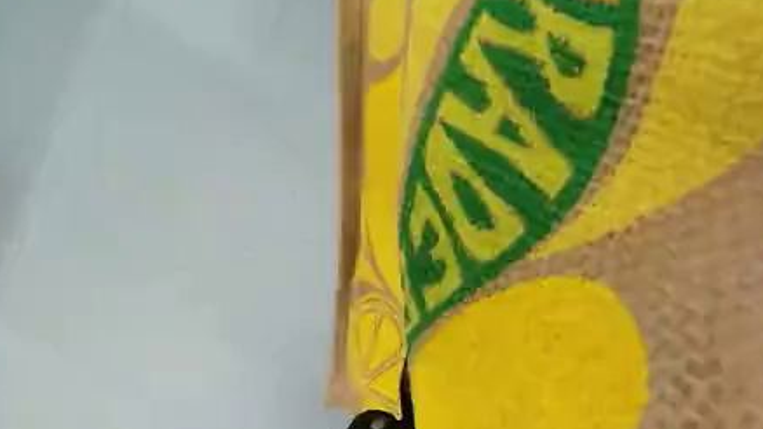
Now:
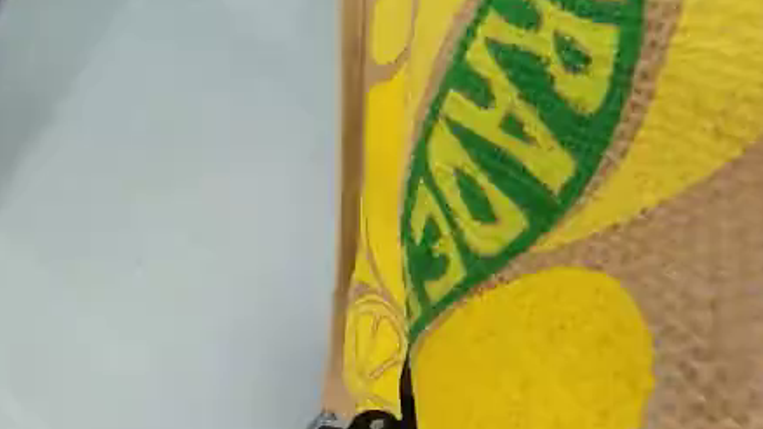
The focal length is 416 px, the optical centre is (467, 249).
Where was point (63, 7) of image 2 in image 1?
[19, 72]
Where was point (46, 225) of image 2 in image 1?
[39, 299]
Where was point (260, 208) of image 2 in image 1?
[250, 252]
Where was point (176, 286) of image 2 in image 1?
[178, 345]
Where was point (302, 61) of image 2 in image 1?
[269, 90]
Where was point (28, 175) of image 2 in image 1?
[14, 250]
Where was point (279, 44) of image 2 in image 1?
[242, 75]
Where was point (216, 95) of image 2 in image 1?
[186, 139]
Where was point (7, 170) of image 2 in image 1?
out of view
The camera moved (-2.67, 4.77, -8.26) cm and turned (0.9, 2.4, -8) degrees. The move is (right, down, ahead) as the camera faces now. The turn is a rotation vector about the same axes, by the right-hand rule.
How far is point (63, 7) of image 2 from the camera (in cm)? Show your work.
In image 1: (19, 72)
Lens distortion: too large to triangulate
Depth ≈ 94.1 cm
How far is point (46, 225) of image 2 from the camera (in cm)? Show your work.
In image 1: (39, 299)
Lens distortion: too large to triangulate
Depth ≈ 101.8 cm
